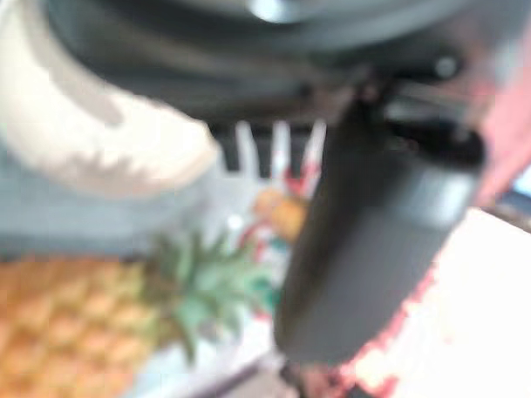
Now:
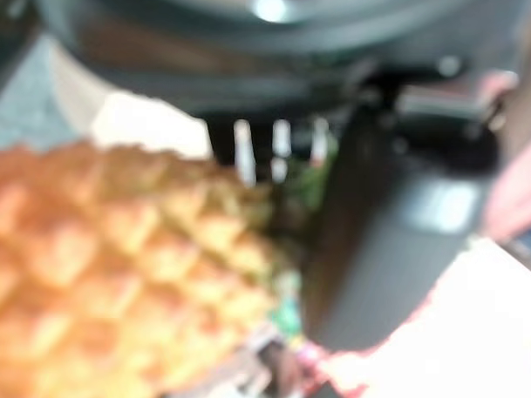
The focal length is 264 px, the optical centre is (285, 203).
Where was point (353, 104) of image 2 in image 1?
on the gripper
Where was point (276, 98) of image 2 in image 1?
on the gripper
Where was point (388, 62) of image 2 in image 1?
on the gripper
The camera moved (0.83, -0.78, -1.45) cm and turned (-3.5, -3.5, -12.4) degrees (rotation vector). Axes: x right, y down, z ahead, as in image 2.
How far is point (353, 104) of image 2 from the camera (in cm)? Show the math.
Match in image 1: it moves with the camera, so can't triangulate
Estimated depth ≈ 6.5 cm
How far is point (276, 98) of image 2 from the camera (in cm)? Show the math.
Match in image 1: it moves with the camera, so can't triangulate
Estimated depth ≈ 6.6 cm
